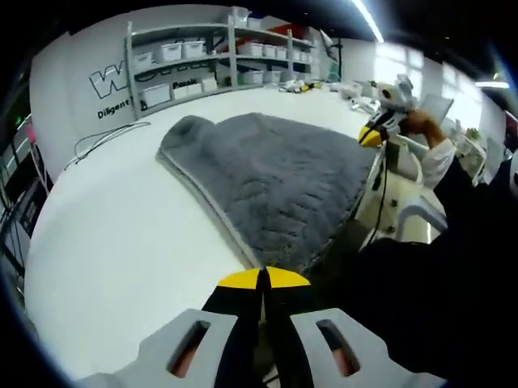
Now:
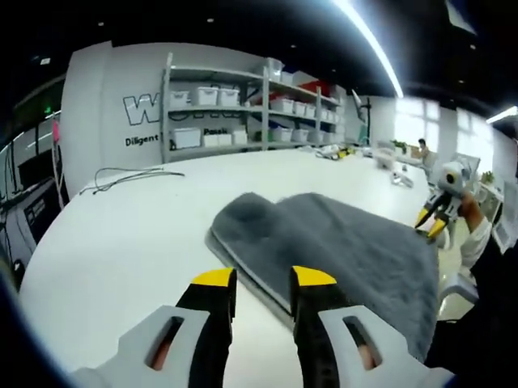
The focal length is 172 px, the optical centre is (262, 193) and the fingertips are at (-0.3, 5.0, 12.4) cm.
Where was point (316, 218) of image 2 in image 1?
[245, 128]
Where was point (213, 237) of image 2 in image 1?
[160, 153]
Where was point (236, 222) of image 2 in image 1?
[176, 137]
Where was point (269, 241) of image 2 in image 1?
[195, 144]
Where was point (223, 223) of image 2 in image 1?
[169, 140]
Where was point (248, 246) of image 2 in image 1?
[182, 150]
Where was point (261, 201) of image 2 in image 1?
[195, 118]
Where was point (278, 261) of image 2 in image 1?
[202, 158]
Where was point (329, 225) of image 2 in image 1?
[256, 133]
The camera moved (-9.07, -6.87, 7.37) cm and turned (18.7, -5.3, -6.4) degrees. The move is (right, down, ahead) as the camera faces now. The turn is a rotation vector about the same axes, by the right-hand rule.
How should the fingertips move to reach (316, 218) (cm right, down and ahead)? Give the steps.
In image 1: (245, 128)
Lens distortion: small
Corrected for the turn = (245, 128) rotated by (-18.7, 5.3, 6.4) degrees = (265, 187)
Disparity in x = 265 - 316 = -51 px
Pixels from centre = 265 - 262 = 3 px
Depth = (focal length · move right - pixels from centre · move ahead) / disparity = (172 · (-9.07) - 3 · 7.37) / (-51) = (-1560.04 - 22.11) / (-51) = -1582.15 / (-51) = 31.0 cm
Right of the camera ≈ 10.1 cm
Down from the camera ≈ 4.6 cm
From the fingertips = (right, down, depth) - fingertips = (10.1, 4.6, 31.0) - (-0.3, 5.0, 12.4) = (10.4, -0.4, 18.6) cm
Between the fingers? no
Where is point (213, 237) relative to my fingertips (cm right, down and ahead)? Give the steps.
In image 1: (160, 153)
Lens distortion: too large to triangulate
Estimated depth ≈ 27.3 cm
Right of the camera ≈ -8.1 cm
Down from the camera ≈ 7.3 cm
From the fingertips = (right, down, depth) - fingertips = (-8.1, 7.3, 27.3) - (-0.3, 5.0, 12.4) = (-7.8, 2.3, 14.9) cm
Between the fingers? no
